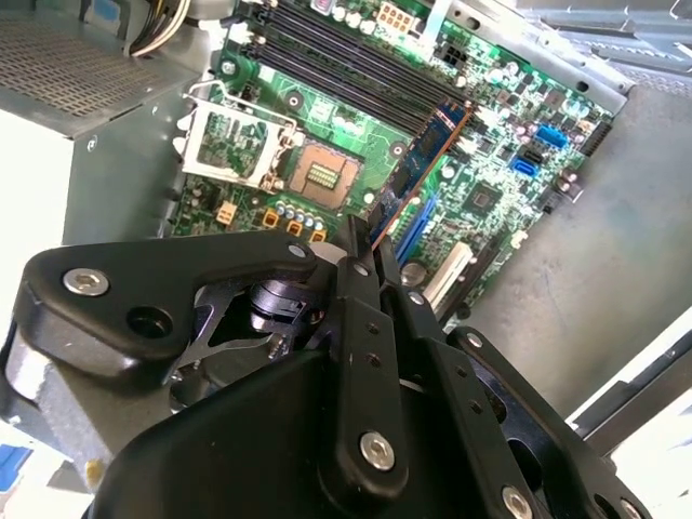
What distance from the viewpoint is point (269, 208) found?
1.011 feet

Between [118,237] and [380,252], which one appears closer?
[380,252]

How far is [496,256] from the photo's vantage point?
13.02 inches

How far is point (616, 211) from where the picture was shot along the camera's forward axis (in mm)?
254

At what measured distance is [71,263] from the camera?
0.072 m

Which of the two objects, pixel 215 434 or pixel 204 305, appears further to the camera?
pixel 204 305

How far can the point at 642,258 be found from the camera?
226mm

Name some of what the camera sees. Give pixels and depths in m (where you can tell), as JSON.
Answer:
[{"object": "grey case wall", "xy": [606, 261], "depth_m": 0.249}, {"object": "motherboard", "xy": [487, 199], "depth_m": 0.306}, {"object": "ram", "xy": [424, 155]}, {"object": "CPU socket", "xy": [322, 174], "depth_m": 0.295}]

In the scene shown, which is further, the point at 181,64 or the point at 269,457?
the point at 181,64

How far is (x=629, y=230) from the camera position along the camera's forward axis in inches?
9.49

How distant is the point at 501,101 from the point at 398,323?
0.688ft

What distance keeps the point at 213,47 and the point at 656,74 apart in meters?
0.244

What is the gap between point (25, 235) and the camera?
0.159 metres

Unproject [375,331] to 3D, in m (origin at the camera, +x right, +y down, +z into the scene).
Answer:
(0.007, 0.016, 0.095)

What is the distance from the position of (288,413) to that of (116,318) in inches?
1.23

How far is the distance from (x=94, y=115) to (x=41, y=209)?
4.1 centimetres

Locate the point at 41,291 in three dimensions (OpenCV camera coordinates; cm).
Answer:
(-4.6, 0.5, 6.4)

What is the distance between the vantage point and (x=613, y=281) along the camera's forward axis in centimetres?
23.9
